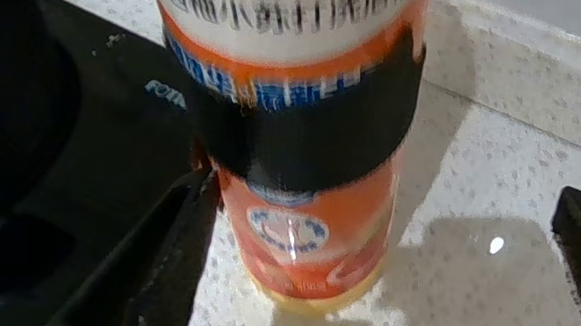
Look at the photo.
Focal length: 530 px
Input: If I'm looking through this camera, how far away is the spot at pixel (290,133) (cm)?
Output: ~10.7 cm
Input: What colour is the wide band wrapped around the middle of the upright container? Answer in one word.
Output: Black
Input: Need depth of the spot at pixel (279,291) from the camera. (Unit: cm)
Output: ~17.1 cm
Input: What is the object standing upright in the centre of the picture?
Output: A cylindrical container with printed labels
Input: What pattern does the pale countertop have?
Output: It is covered in small grey speckles.
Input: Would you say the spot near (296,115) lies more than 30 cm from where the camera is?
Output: no
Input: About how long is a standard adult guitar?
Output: A standard adult guitar is about one metre long.
